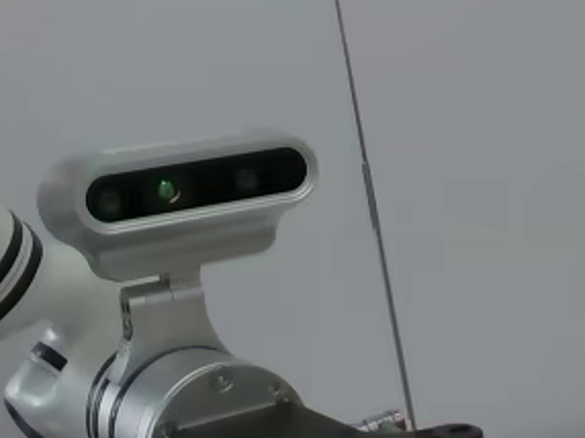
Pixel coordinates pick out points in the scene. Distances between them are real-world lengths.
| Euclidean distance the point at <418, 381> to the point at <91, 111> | 284 mm |
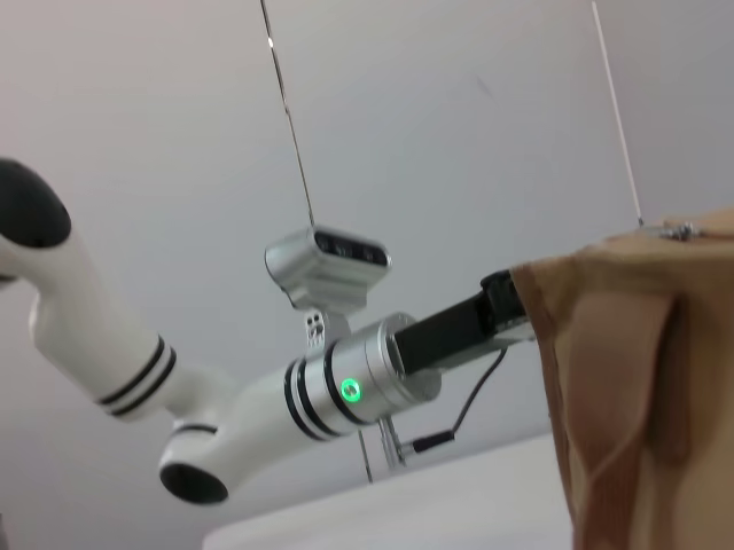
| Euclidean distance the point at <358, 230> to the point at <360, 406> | 390 mm |
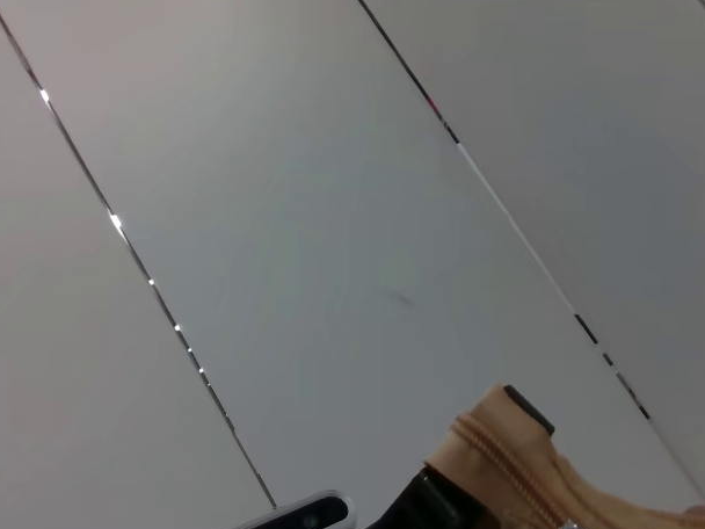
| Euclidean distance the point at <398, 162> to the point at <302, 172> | 112 mm |
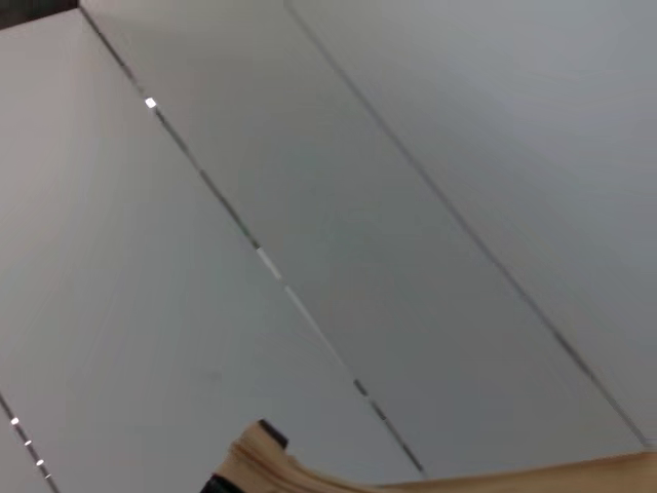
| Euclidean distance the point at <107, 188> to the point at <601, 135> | 786 mm |
